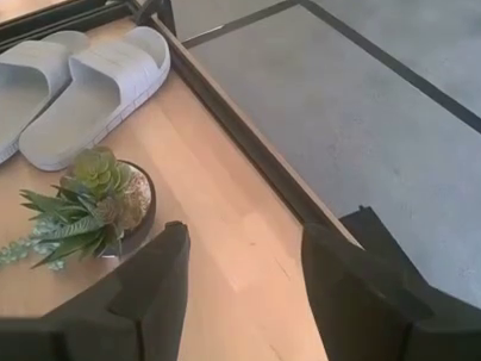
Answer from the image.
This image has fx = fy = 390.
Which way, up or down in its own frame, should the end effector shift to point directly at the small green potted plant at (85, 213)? down
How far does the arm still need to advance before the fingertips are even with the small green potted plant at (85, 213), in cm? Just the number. 21.1
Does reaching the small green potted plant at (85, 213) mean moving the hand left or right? left
